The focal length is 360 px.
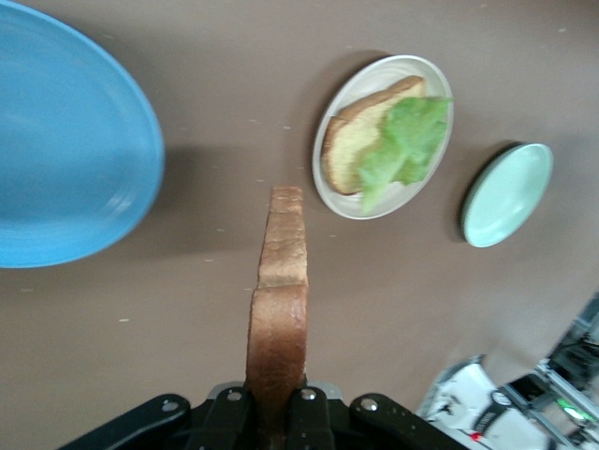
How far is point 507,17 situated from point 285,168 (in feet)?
1.102

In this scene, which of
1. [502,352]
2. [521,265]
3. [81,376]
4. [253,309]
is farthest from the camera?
[502,352]

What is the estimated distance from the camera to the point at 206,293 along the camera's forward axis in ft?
1.452

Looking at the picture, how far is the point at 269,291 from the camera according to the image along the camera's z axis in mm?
129

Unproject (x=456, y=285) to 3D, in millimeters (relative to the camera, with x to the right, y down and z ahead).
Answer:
(318, 117, 750)

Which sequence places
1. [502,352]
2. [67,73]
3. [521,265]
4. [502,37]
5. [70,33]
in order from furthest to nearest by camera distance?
[502,352]
[521,265]
[502,37]
[67,73]
[70,33]

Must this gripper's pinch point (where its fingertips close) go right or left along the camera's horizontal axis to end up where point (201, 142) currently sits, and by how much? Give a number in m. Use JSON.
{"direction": "left", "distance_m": 0.086}

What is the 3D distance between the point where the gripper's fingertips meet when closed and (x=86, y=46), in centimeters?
24.6

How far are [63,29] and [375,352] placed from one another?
2.285ft

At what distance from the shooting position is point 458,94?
0.471 meters

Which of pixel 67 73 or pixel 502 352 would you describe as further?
pixel 502 352

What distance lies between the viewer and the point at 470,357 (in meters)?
1.028

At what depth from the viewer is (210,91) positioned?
0.323 metres

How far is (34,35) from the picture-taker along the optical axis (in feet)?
0.782

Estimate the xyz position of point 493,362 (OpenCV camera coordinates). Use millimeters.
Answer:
(612, 427, 1154)

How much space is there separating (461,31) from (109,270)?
47.4 centimetres

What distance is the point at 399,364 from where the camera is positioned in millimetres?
811

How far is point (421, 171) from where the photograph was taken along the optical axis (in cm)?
45.7

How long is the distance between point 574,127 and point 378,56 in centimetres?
48.6

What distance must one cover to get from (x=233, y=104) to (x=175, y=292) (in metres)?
0.221

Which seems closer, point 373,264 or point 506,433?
point 373,264

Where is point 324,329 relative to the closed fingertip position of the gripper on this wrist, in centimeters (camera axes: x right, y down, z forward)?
(4.6, 10.4, 43.7)

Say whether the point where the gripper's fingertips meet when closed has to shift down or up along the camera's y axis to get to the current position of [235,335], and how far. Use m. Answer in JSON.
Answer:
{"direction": "down", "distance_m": 0.086}

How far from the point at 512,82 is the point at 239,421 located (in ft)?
1.896

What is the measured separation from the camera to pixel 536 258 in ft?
2.895

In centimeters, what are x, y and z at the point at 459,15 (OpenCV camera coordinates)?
(17.8, -24.3, 40.9)
